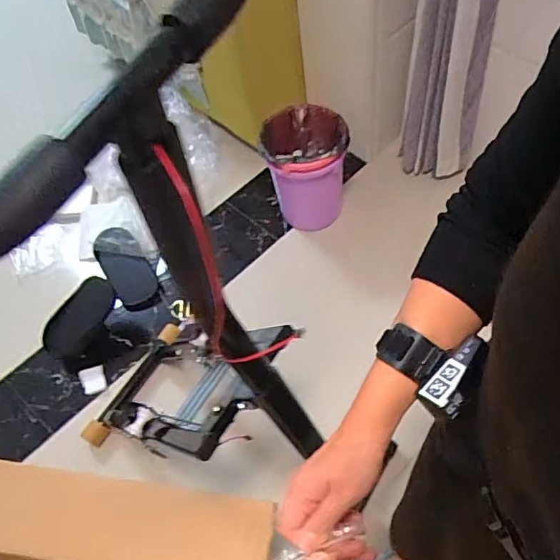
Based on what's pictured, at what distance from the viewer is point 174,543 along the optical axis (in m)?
0.84

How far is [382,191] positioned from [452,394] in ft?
4.79

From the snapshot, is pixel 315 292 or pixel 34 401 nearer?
pixel 34 401

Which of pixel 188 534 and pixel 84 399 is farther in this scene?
pixel 84 399

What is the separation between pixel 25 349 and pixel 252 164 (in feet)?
3.57

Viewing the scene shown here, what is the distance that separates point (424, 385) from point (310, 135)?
126.2 centimetres

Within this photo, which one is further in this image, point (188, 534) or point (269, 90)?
point (269, 90)

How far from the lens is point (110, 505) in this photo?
89.2cm

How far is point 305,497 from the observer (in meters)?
0.39

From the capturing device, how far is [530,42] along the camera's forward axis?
150.8cm

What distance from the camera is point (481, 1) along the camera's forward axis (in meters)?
1.38

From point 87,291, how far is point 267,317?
561mm

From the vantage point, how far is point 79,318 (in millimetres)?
1554

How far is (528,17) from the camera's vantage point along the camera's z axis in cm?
146.3

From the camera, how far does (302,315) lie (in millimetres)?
1824

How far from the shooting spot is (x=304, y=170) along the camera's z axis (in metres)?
1.49

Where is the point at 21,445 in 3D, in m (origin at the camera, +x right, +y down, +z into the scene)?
(-0.712, 0.472, 1.449)

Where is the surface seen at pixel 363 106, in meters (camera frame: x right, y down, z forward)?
(0.283, -0.542, 1.774)

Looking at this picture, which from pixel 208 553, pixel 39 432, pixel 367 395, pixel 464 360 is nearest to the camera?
pixel 464 360

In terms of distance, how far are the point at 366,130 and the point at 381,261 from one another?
0.44 m

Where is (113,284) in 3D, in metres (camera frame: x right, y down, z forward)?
(-0.472, 0.029, 1.568)

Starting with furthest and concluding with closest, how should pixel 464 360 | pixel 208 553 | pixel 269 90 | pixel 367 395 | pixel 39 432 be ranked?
pixel 269 90 → pixel 39 432 → pixel 208 553 → pixel 367 395 → pixel 464 360

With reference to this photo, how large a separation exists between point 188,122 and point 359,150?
1.966 ft
